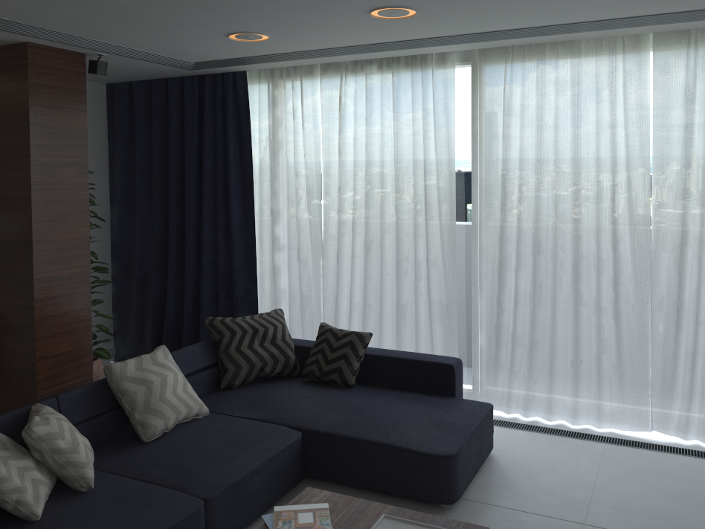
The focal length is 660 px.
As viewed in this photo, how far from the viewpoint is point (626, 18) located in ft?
11.5

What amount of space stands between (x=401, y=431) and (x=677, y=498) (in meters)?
1.46

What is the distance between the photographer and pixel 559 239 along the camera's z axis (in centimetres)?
438

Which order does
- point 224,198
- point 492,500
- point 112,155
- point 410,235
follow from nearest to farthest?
point 492,500 → point 410,235 → point 224,198 → point 112,155

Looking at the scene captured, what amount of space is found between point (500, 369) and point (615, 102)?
1.96 meters

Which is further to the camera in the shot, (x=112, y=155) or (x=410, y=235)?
(x=112, y=155)

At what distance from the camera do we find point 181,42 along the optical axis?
4.13m

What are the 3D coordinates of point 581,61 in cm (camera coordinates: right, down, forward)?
(149, -132, 414)

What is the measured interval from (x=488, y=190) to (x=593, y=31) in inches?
48.8

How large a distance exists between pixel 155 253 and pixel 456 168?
2.82 metres

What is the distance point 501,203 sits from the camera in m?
4.46

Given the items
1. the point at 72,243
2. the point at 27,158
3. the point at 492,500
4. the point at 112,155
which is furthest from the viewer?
the point at 112,155

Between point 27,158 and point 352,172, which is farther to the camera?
point 352,172

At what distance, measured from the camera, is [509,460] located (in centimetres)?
400

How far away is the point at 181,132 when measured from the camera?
5.69m

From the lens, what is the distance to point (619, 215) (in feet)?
13.7

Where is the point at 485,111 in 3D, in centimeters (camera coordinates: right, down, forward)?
(93, -106, 448)

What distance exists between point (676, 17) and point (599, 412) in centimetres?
250

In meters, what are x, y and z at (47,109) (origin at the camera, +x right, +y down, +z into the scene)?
(-1.99, -1.01, 4.24)

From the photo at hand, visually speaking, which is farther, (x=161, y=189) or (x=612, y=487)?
(x=161, y=189)

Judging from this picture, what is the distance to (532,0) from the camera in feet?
10.3

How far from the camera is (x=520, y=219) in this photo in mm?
4465

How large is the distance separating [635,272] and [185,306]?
3.64m
